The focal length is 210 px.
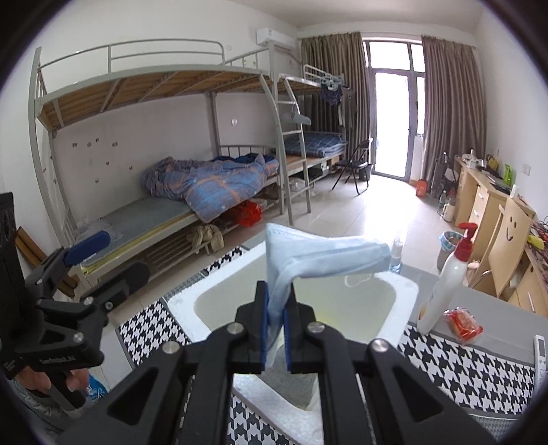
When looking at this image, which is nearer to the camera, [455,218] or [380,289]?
[380,289]

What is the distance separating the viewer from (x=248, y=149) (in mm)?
2547

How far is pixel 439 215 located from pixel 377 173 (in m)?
1.68

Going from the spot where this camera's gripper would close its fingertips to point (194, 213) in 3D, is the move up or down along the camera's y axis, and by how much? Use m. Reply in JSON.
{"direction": "up", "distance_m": 0.180}

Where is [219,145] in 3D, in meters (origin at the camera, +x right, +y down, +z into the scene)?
(-0.715, -1.135, 2.490)

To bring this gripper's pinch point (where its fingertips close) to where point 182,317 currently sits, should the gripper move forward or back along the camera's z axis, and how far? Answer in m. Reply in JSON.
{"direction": "forward", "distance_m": 0.029}

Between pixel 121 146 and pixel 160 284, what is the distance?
4.697ft

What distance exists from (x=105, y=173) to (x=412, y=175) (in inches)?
174.97

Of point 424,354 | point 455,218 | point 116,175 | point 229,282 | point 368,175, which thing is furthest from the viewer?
point 368,175

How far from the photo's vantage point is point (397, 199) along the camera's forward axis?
8.472ft

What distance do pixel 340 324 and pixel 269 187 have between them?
2.33 m

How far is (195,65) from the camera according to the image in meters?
1.01

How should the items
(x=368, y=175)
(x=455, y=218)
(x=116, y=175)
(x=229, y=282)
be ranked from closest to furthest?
(x=229, y=282) < (x=116, y=175) < (x=455, y=218) < (x=368, y=175)

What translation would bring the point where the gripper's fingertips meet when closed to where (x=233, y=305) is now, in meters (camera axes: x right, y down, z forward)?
(-0.046, 0.042, 0.089)

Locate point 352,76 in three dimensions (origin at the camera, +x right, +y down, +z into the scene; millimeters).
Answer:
(1364, -2733, 2713)

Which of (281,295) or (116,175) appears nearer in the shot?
(281,295)

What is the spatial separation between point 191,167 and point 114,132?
953mm

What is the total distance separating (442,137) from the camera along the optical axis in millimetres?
2269

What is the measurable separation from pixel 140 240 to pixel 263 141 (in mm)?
2595

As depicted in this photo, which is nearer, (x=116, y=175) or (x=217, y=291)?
(x=217, y=291)

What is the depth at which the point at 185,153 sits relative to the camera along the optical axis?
2208 millimetres

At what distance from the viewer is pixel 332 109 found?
10.670ft

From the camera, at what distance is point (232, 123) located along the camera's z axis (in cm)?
258.0

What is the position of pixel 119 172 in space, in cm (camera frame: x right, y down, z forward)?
(-155.9, -61.2, 163.2)

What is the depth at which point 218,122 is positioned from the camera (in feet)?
7.91

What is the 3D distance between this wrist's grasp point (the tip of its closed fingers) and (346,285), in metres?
0.12

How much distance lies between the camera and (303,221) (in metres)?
2.18
